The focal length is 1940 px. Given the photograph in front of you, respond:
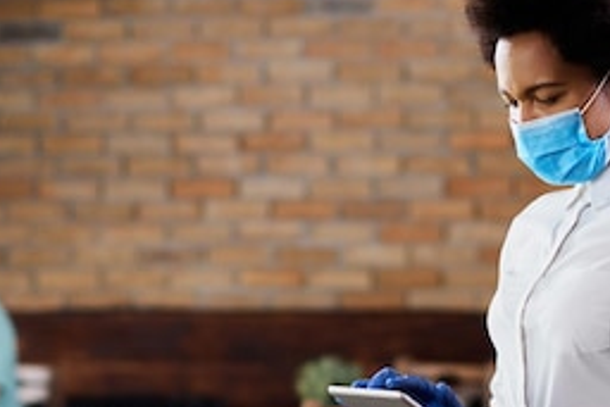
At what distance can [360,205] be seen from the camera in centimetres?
713

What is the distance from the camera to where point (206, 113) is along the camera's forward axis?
283 inches

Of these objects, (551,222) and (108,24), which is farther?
(108,24)

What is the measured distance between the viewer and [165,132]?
7217 mm

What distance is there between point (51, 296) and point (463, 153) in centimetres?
162

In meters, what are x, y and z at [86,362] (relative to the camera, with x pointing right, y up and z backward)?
(-0.81, -0.59, -7.21)

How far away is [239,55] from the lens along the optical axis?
7.17 meters

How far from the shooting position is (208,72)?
7.19 metres

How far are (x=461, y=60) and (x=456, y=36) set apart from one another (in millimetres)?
88

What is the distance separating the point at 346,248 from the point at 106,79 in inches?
42.9

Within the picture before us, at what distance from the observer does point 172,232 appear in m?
7.22

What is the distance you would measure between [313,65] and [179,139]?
0.57m

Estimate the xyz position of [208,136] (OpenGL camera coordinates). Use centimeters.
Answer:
(-36, 25, -720)

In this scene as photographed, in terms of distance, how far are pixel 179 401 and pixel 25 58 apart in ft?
4.57

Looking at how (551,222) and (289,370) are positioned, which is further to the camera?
(289,370)

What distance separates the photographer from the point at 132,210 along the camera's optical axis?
7.23 metres

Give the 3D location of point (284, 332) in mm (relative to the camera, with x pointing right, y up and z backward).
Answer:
(-75, -474, -7139)

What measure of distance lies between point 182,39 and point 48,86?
529 mm

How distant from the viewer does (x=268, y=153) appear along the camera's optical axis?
7165 mm

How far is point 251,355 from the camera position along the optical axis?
23.5 ft

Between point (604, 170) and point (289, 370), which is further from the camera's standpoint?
point (289, 370)
